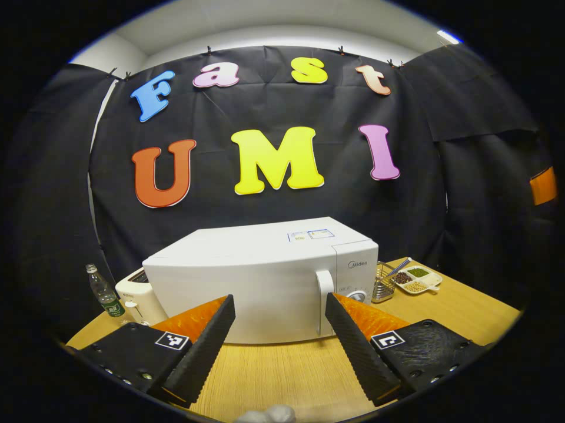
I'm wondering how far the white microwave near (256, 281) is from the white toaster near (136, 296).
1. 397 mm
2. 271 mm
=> 2
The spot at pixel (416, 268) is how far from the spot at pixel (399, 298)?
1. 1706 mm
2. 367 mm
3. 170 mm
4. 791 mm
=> 3
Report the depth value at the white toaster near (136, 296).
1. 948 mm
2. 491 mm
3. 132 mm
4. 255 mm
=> 4
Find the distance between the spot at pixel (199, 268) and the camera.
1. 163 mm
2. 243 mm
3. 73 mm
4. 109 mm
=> 2
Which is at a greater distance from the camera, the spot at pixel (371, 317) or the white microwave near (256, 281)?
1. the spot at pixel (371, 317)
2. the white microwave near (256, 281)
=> 2
